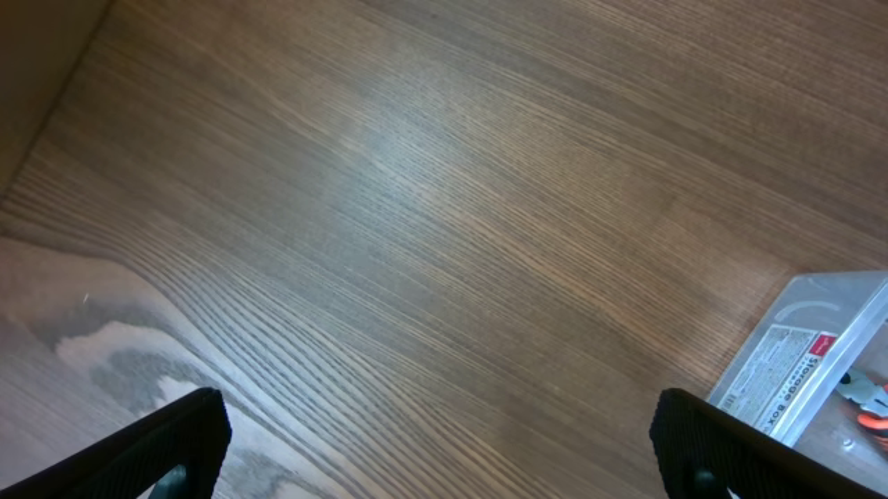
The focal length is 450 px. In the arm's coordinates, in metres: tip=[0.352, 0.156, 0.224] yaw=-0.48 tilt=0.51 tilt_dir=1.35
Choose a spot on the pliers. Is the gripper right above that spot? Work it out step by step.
Pliers: at (855, 388)
Going straight down, the gripper lands at: (489, 308)
Offset right in the picture ≈ 0.243 m
Offset up in the picture ≈ -0.048 m
Picture right, in the arm's axes = (cos(yaw), sin(yaw)) = (cos(-0.48), sin(-0.48)) = (0.887, -0.462)
Picture up, in the arm's axes = (-sin(yaw), cos(yaw)) = (0.462, 0.887)
Move = offset right × picture right + offset up × picture up = 0.243 × (0.887, -0.462) + (-0.048) × (0.462, 0.887) = (0.193, -0.155) m
Target = tip + move = (0.352, 0.156) + (0.193, -0.155) = (0.545, 0.001) m
Distance to move = √(0.193² + (-0.155)²) = 0.248 m
Lined up (within 0.02 m)? 0.248 ≥ 0.02, so no
